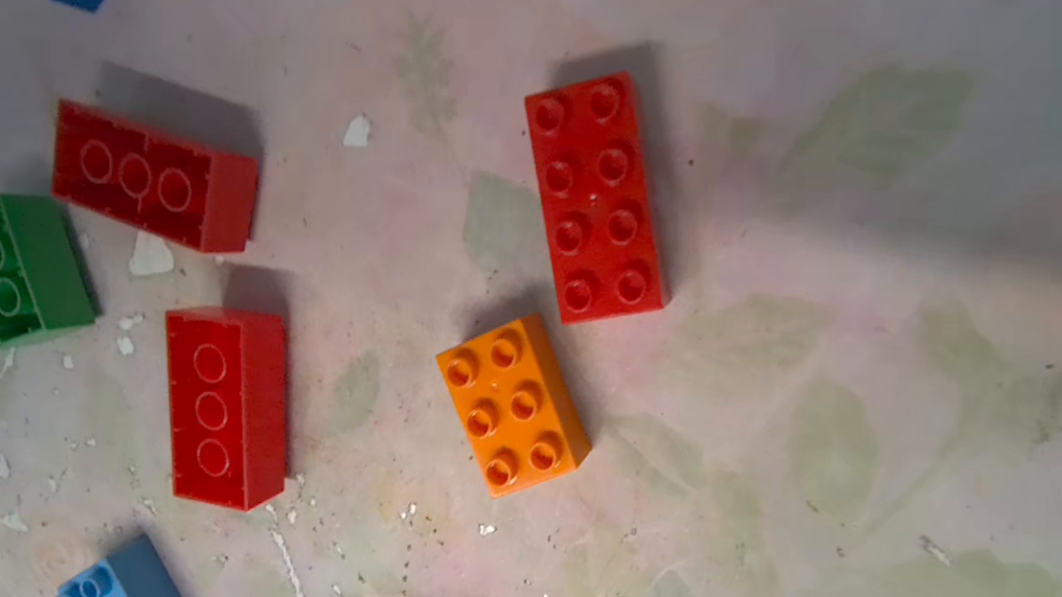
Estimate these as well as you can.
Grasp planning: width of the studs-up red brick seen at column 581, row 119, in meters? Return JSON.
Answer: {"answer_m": 0.032}
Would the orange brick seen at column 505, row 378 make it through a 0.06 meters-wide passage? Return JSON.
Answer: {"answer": true}
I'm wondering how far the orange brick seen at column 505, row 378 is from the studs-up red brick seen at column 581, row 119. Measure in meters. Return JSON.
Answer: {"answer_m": 0.078}
